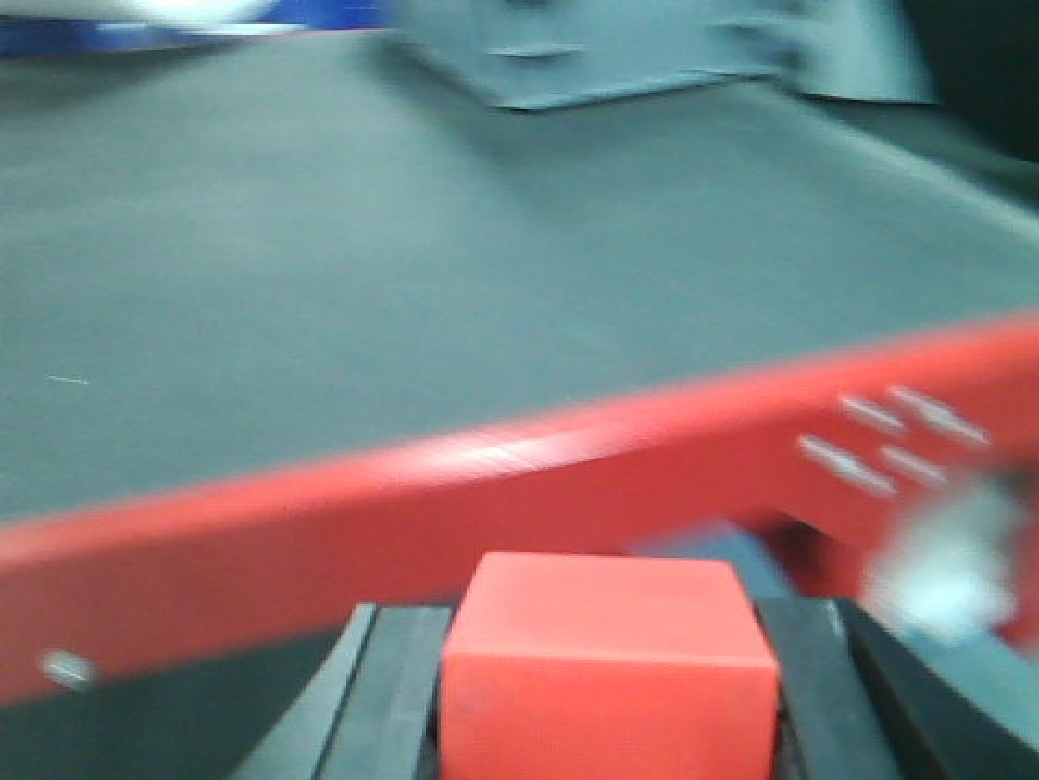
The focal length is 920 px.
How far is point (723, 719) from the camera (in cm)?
9.1
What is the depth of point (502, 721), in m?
0.091
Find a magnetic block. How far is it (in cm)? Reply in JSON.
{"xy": [612, 684], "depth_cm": 9.1}
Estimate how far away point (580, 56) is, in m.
1.001
